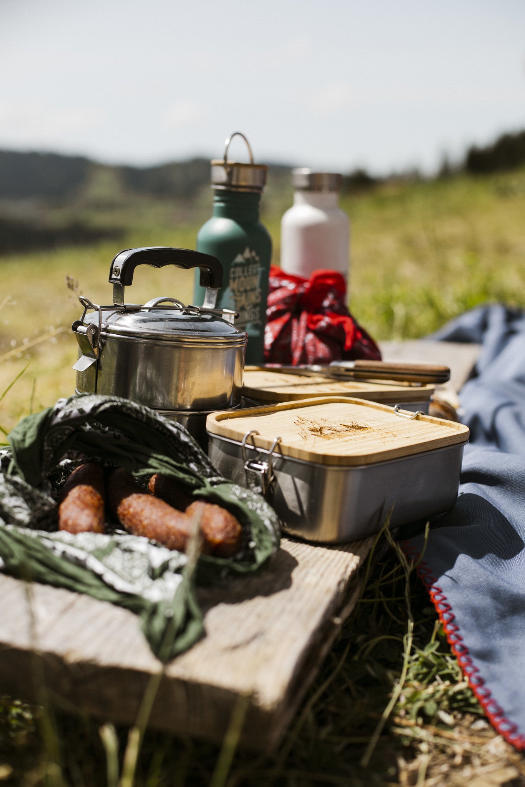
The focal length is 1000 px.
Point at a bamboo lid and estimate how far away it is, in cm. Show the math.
Pixel: (339, 430)
Opposite edges: (206, 422), (466, 437)
Size in pixels = √((466 - 206)² + (437 - 422)²) = 260 px
True size ≈ 20.0 cm
Depth = focal length · true size / size in pixels = 1000 · 20.0 / 260 = 76.9 cm
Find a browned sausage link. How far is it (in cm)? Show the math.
Pixel: (208, 512)
Opposite edges: (152, 475), (239, 547)
Size in pixels = √((239 - 152)² + (547 - 475)²) = 113 px
True size ≈ 7.6 cm
Depth = focal length · true size / size in pixels = 1000 · 7.6 / 113 = 67.3 cm
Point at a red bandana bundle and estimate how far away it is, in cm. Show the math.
Pixel: (312, 321)
Opposite edges: (268, 293), (380, 359)
Size in pixels = √((380 - 268)² + (359 - 293)²) = 130 px
True size ≈ 13.8 cm
Depth = focal length · true size / size in pixels = 1000 · 13.8 / 130 = 106.2 cm
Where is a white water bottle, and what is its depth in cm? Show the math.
Pixel: (315, 226)
Opposite edges: (309, 277), (315, 172)
Size in pixels = √((315 - 309)² + (277 - 172)²) = 105 px
True size ≈ 11.9 cm
Depth = focal length · true size / size in pixels = 1000 · 11.9 / 105 = 113.3 cm
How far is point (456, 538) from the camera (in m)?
0.770
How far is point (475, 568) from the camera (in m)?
0.744
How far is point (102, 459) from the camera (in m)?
0.734
